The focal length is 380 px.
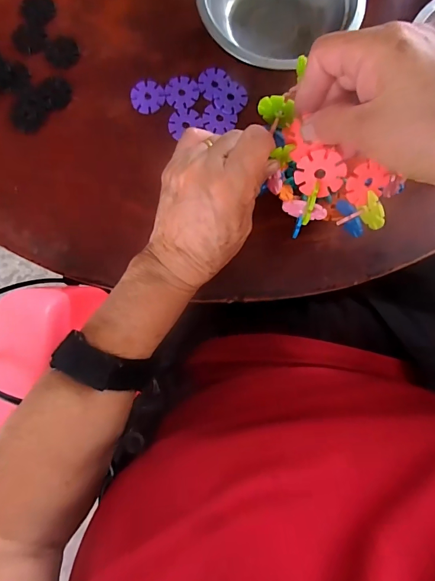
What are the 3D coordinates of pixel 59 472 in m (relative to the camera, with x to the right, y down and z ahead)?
(-0.094, 0.107, 0.227)

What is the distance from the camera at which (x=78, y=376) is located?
240mm

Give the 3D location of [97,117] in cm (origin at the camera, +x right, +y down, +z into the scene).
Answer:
(-11.1, -16.1, 33.5)

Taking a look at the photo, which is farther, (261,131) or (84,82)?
(84,82)

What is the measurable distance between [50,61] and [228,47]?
16.8 cm

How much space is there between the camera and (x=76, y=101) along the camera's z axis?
13.18 inches

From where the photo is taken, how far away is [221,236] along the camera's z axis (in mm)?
241

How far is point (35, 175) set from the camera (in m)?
0.327

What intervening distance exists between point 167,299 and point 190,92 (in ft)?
0.687

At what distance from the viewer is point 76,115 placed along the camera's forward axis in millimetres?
334

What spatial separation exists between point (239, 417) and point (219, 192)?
0.137 m

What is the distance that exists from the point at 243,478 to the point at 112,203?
24.2 cm

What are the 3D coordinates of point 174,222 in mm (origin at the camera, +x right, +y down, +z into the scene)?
(-29, -47, 251)

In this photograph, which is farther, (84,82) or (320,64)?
(84,82)

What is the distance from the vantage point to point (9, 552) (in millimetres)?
203

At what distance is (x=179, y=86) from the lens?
0.341m

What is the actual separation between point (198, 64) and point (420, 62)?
0.761ft

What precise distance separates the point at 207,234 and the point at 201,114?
6.39 inches

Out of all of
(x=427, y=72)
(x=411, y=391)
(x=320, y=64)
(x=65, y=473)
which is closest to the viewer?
(x=427, y=72)

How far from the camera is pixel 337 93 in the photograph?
8.84 inches

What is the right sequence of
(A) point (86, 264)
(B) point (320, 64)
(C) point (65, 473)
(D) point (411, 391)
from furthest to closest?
(A) point (86, 264)
(D) point (411, 391)
(C) point (65, 473)
(B) point (320, 64)

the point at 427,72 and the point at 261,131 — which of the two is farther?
the point at 261,131

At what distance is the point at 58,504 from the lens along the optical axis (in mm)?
225
